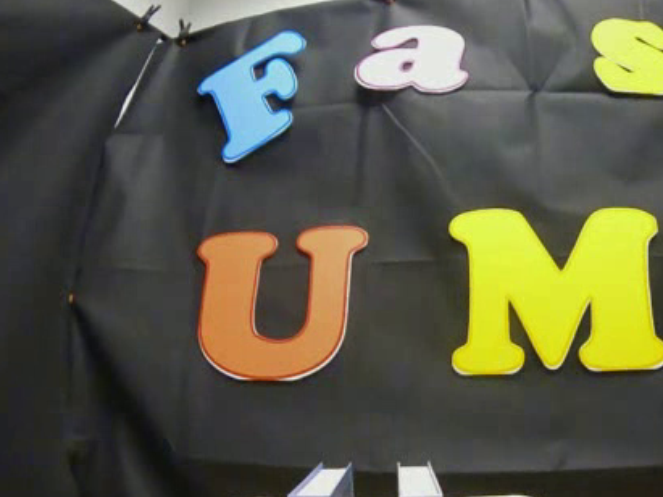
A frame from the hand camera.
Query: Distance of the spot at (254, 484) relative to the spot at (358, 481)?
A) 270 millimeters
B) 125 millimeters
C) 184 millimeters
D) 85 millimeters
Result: C) 184 millimeters
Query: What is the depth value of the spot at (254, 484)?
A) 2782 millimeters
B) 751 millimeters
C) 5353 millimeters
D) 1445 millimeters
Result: B) 751 millimeters
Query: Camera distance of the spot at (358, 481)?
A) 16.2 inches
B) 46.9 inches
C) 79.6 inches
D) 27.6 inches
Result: D) 27.6 inches
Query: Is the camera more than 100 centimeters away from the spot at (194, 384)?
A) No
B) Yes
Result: A) No
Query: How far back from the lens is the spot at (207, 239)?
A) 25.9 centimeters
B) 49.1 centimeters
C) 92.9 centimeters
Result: C) 92.9 centimeters
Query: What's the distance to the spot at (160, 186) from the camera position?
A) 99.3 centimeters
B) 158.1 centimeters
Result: A) 99.3 centimeters
